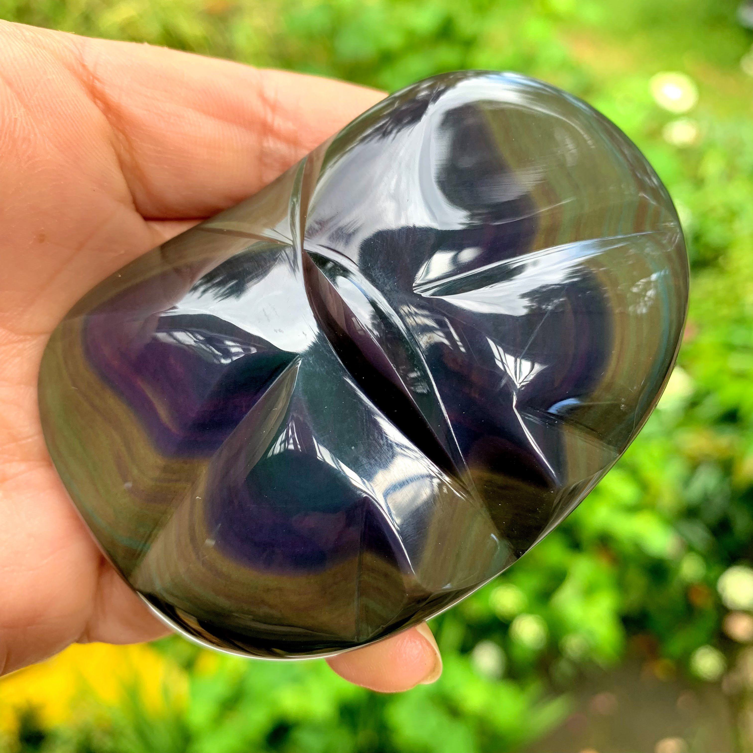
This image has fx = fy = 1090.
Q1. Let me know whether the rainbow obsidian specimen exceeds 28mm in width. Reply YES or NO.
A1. YES.

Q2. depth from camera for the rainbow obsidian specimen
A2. Depth: 163mm.

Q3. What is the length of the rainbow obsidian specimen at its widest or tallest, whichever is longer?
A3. 100mm end to end.

